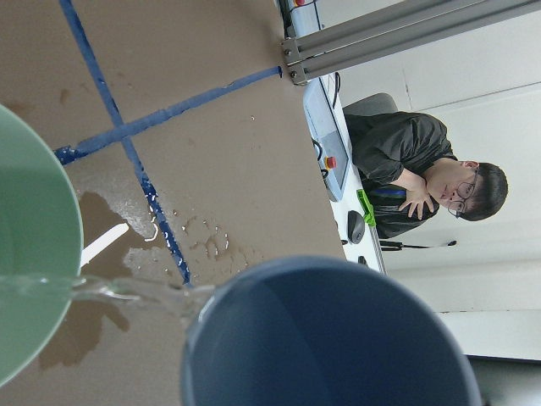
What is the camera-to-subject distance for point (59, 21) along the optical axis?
24.9 cm

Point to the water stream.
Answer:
(126, 292)

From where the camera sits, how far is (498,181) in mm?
1244

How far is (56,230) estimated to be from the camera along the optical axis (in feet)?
0.614

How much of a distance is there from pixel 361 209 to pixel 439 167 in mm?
314

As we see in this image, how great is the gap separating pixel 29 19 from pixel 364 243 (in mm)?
1168

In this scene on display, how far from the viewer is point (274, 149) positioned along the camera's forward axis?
0.517m

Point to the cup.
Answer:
(338, 339)

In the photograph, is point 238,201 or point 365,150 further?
point 365,150

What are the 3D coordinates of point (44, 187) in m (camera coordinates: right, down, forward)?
(-0.107, -0.007, 0.185)

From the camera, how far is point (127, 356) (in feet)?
0.843

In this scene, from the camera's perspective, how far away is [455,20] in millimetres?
496

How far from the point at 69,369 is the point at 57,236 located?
0.085 m

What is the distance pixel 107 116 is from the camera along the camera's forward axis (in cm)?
27.3

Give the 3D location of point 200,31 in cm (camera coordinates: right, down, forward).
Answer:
(-7.1, -17.4, 39.8)

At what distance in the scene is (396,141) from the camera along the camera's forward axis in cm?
127.5

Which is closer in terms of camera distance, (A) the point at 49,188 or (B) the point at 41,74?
(A) the point at 49,188

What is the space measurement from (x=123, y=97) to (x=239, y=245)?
0.602 ft

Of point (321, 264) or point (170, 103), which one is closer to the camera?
point (321, 264)
